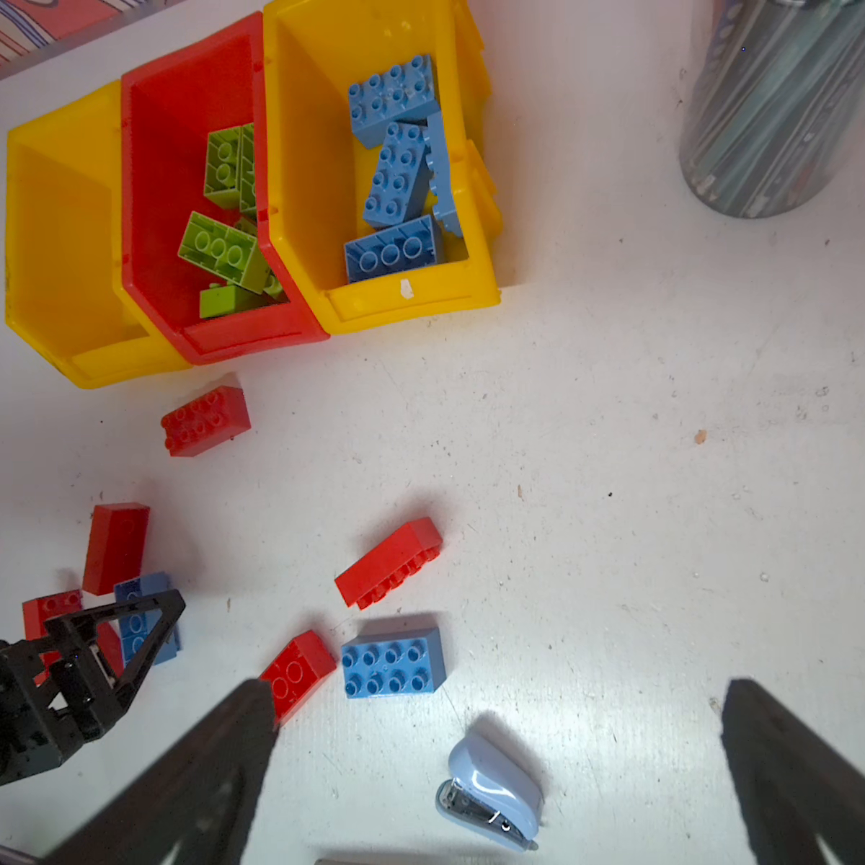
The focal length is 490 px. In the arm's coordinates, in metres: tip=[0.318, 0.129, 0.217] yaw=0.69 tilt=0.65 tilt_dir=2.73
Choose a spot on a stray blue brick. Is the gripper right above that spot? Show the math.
Stray blue brick: pixel (391, 664)
Going straight down, the gripper lands at: (599, 557)
Error right in the picture ≈ -0.126 m
Error up in the picture ≈ -0.063 m
Picture right, in the arm's axes = (cos(yaw), sin(yaw)) = (cos(0.69), sin(0.69)) = (0.771, 0.637)
Picture up, in the arm's axes = (-sin(yaw), cos(yaw)) = (-0.637, 0.771)
Move = error right * picture right + error up * picture up = -0.126 * (0.771, 0.637) + (-0.063) * (-0.637, 0.771) = (-0.057, -0.129) m
New position = tip + move = (0.318, 0.129) + (-0.057, -0.129) = (0.261, 0.000) m
Length of the move = sqrt((-0.057)^2 + (-0.129)^2) = 0.141 m
Lined up (within 0.02 m)? 0.141 >= 0.02, so no
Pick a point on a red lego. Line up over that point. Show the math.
Red lego: pixel (213, 419)
Going straight down, the gripper lands at: (599, 557)
Error right in the picture ≈ -0.276 m
Error up in the picture ≈ 0.087 m
Picture right, in the arm's axes = (cos(yaw), sin(yaw)) = (cos(0.69), sin(0.69)) = (0.771, 0.637)
Picture up, in the arm's axes = (-sin(yaw), cos(yaw)) = (-0.637, 0.771)
Move = error right * picture right + error up * picture up = -0.276 * (0.771, 0.637) + 0.087 * (-0.637, 0.771) = (-0.268, -0.109) m
New position = tip + move = (0.318, 0.129) + (-0.268, -0.109) = (0.050, 0.020) m
Length of the move = sqrt((-0.268)^2 + (-0.109)^2) = 0.289 m
Lined up before the move (within 0.02 m)? 0.289 >= 0.02, so no
